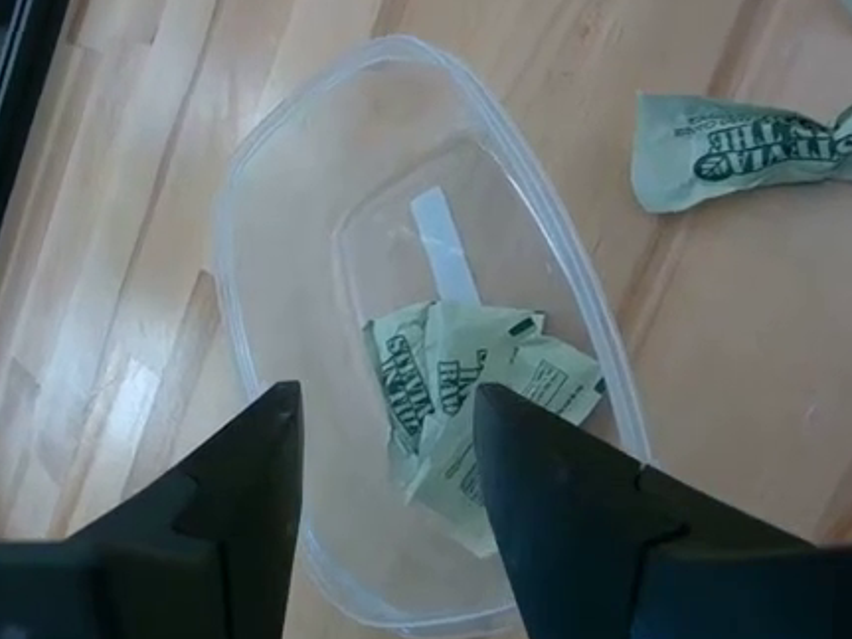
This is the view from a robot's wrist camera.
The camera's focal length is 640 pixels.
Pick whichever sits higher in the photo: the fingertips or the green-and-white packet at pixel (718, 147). the green-and-white packet at pixel (718, 147)
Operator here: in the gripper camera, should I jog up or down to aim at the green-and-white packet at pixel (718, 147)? up
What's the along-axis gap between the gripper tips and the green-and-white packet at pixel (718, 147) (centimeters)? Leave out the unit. 5.6
